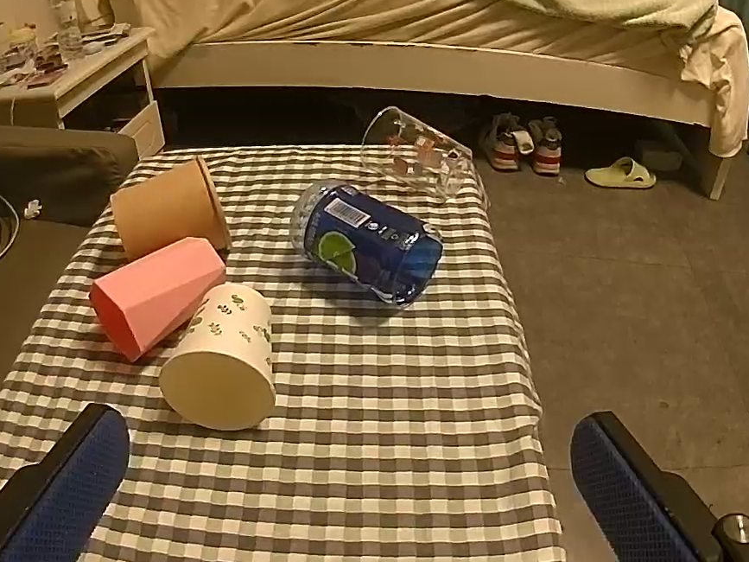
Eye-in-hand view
Placing cropped thumbnails of the brown paper cup at 177,205 and the blue-labelled bottle at 345,228 side by side in their original left-to-right order, which would be at the right end, the brown paper cup at 177,205 or the blue-labelled bottle at 345,228?
A: the brown paper cup
B: the blue-labelled bottle

B

Which half of the frame is the worse place to drop a tool that must not touch the white paper cup at 215,377, left or right?
A: left
B: right

A

Which way could the blue-labelled bottle at 345,228 slide in the image and risk hitting the brown paper cup at 177,205, left or right?
A: right
B: left

B

Looking at a transparency of this image from its reverse side, is the white paper cup at 215,377 to the left or right?
A: left
B: right

B

